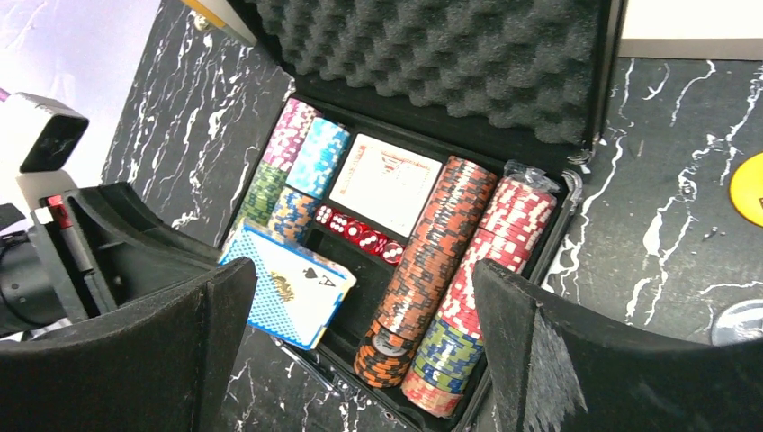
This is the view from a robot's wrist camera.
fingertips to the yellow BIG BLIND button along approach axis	78 millimetres
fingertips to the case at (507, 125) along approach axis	137 millimetres
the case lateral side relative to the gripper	Right
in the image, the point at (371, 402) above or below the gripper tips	Below
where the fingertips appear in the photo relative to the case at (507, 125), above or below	Below
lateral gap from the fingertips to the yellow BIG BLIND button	Right 227 millimetres
